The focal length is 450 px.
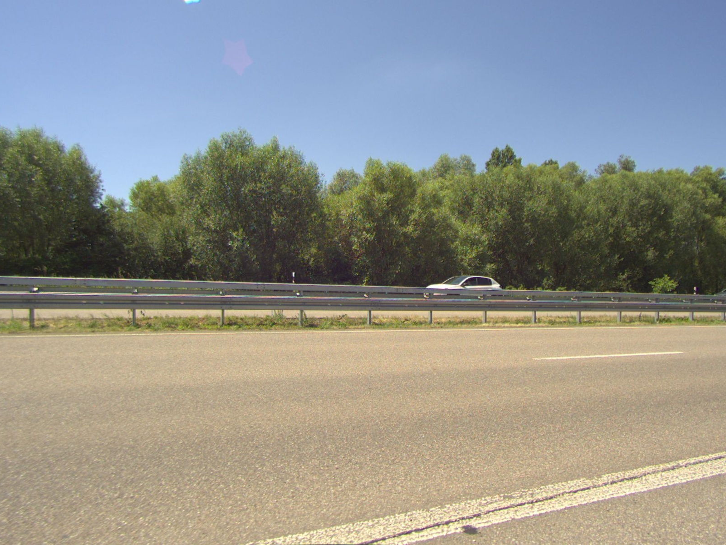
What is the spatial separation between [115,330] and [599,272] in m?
42.2

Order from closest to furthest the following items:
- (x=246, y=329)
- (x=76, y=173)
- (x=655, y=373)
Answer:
1. (x=655, y=373)
2. (x=246, y=329)
3. (x=76, y=173)

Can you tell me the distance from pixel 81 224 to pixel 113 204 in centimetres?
390

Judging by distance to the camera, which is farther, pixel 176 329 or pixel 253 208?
pixel 253 208

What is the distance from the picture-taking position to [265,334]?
348 inches

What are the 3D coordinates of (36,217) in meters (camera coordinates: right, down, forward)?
(-19.08, -3.09, 25.10)

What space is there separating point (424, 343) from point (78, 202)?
26336 millimetres

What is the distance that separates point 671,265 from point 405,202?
3002cm

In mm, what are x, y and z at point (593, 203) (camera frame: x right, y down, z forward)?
(21244, -6168, 42611)

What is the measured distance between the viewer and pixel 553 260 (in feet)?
145

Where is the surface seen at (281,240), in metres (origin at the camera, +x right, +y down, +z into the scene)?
(-5.28, -1.98, 28.45)

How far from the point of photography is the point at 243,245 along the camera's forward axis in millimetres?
26964

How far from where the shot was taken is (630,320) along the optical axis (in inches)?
607

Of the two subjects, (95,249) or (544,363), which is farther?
(95,249)

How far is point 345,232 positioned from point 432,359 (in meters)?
28.0

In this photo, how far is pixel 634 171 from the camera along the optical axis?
51680mm

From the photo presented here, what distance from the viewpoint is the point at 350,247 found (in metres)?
33.0

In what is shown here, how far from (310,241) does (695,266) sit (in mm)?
50499

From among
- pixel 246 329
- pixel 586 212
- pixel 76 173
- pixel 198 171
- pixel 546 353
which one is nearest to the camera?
pixel 546 353

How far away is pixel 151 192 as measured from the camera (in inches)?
1276

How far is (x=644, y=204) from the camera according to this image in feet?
147

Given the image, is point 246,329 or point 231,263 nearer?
point 246,329

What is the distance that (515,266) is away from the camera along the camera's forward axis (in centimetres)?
4416
